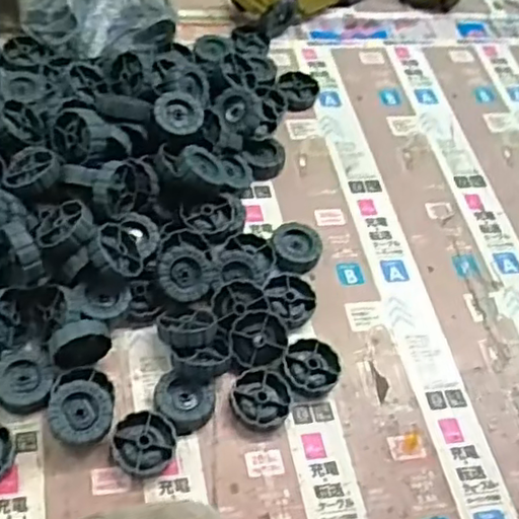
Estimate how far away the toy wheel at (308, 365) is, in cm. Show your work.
Edge pixels: (311, 338), (311, 399)
Physical size ≈ 4.1 cm
Size in the image = 399 - 338 = 61 px
Focal length ≈ 650 px
Depth = focal length · physical size / size in the image = 650 · 4.1 / 61 = 43.7 cm
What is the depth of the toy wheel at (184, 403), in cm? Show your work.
Edge pixels: (179, 374), (179, 435)
Physical size ≈ 3.9 cm
Size in the image = 435 - 374 = 61 px
Depth = focal length · physical size / size in the image = 650 · 3.9 / 61 = 41.6 cm
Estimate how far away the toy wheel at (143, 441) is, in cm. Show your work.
Edge pixels: (143, 410), (143, 480)
Physical size ≈ 4.3 cm
Size in the image = 480 - 410 = 70 px
Depth = focal length · physical size / size in the image = 650 · 4.3 / 70 = 39.9 cm
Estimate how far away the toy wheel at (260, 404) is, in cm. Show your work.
Edge pixels: (260, 368), (260, 432)
Physical size ≈ 4.1 cm
Size in the image = 432 - 368 = 64 px
Depth = focal length · physical size / size in the image = 650 · 4.1 / 64 = 41.6 cm
